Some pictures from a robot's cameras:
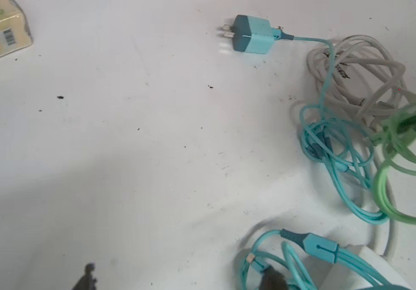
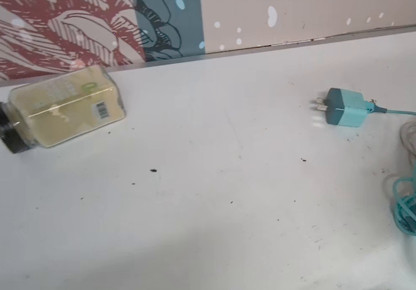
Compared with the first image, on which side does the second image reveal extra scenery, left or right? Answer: left
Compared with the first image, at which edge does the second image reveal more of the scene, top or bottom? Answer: top
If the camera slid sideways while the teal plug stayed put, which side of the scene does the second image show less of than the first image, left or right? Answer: right
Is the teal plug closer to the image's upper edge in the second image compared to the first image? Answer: no
